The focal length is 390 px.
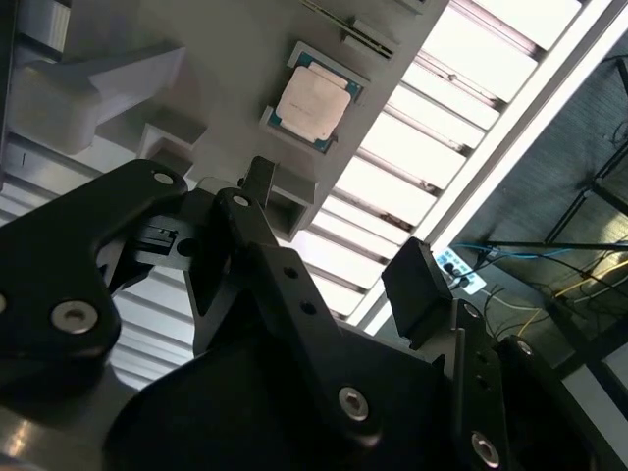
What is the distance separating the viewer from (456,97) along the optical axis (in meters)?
0.286

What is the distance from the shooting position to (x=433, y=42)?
266mm

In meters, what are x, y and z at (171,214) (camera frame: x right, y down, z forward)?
(-0.036, -0.005, 0.099)

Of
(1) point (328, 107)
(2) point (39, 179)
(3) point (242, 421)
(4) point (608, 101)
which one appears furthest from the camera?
(4) point (608, 101)

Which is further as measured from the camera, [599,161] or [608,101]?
[599,161]

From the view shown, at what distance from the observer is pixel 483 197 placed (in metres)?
0.323

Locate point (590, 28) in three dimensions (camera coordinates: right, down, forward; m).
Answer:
(0.187, -0.138, 0.259)

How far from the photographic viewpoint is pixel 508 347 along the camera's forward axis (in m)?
0.109

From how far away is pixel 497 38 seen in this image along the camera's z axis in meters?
0.265

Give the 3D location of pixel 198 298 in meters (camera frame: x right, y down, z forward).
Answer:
(-0.031, 0.018, 0.104)

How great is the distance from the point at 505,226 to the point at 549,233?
0.153 metres

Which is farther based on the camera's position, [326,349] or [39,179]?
[39,179]

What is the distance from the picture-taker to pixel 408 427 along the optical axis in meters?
0.072

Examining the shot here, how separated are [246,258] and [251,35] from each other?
223 millimetres

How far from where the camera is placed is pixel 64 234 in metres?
0.072

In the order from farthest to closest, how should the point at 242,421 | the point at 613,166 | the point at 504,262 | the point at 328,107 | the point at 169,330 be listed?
1. the point at 504,262
2. the point at 613,166
3. the point at 169,330
4. the point at 328,107
5. the point at 242,421

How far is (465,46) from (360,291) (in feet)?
0.747

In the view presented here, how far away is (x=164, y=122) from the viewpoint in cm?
27.4

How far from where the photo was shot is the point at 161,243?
0.324 feet

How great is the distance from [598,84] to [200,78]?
1190mm

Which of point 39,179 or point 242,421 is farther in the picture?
point 39,179

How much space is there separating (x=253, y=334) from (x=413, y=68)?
0.836 feet

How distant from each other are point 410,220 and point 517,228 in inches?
43.63
